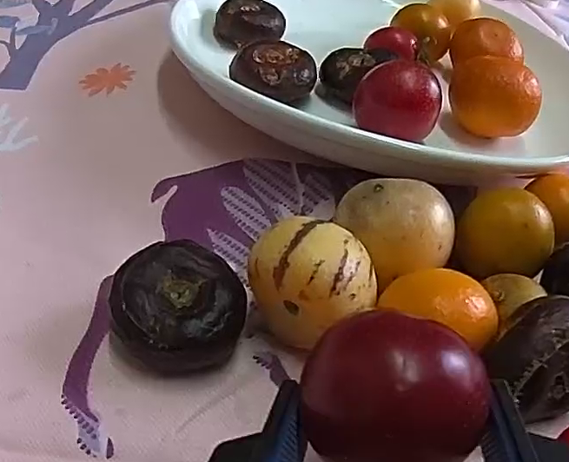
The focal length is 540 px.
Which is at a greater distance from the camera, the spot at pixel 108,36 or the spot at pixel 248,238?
The spot at pixel 108,36.
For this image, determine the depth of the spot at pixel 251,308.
17.9 centimetres.
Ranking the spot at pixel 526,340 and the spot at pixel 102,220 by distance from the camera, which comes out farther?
The spot at pixel 102,220.
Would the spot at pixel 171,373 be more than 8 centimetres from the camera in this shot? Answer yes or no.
Yes.
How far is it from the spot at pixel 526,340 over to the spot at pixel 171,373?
10.4 centimetres.
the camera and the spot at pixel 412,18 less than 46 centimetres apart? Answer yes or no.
Yes.
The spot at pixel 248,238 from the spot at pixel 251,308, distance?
3.3 centimetres.
